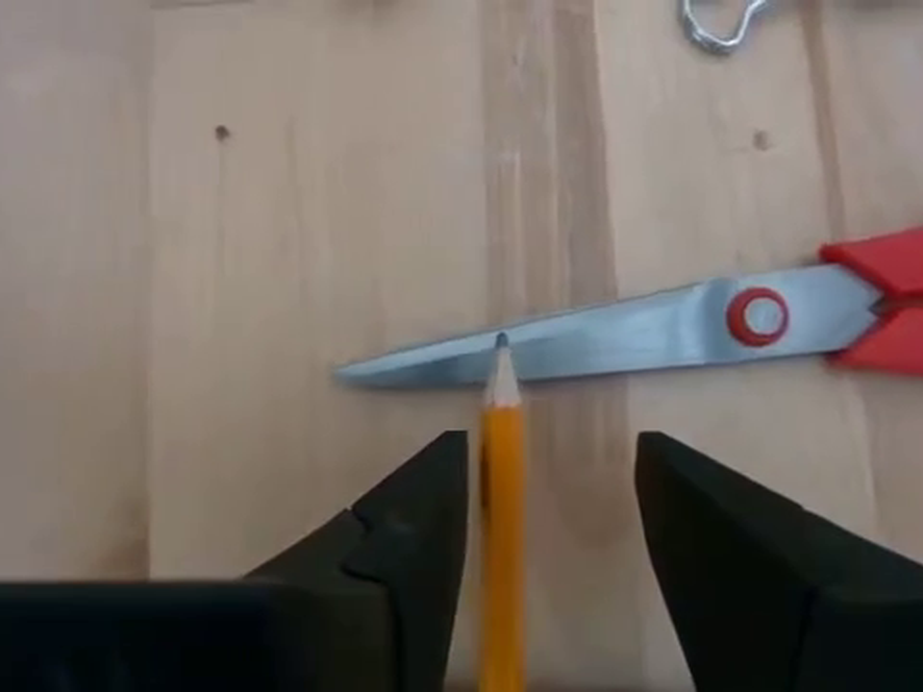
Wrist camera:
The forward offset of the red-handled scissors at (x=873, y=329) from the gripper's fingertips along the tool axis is twelve millimetres.
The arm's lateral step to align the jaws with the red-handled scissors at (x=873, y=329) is fifty-nine millimetres to the right.
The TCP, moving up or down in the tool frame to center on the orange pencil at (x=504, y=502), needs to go six millimetres down.
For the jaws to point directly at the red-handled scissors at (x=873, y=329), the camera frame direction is up.
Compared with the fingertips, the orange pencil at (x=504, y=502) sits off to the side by eight millimetres to the left.
